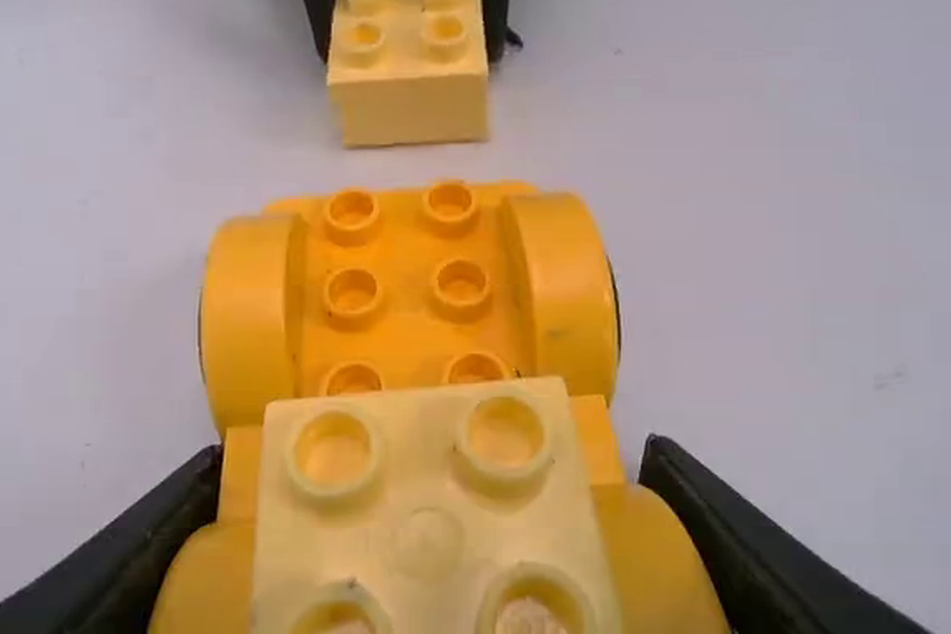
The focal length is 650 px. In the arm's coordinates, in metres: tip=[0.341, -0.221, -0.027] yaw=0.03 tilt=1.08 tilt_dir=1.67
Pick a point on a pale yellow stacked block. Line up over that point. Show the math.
Pale yellow stacked block: at (424, 543)
Spot straight below the gripper: (437, 477)
Offset right in the picture ~ 0.003 m
Offset up in the picture ~ -0.015 m
Picture right, in the arm's axes = (cos(yaw), sin(yaw)) = (cos(0.03), sin(0.03)) = (1.000, 0.030)
Picture up, in the arm's axes = (-sin(yaw), cos(yaw)) = (-0.030, 1.000)
Move = offset right * picture right + offset up * picture up = 0.003 * (1.000, 0.030) + (-0.015) * (-0.030, 1.000) = (0.003, -0.015) m
Target = tip + move = (0.341, -0.221) + (0.003, -0.015) = (0.344, -0.236) m
Length of the move = sqrt(0.003**2 + (-0.015)**2) = 0.015 m
Lined up to begin with (within 0.02 m)? 0.015 < 0.02, so yes
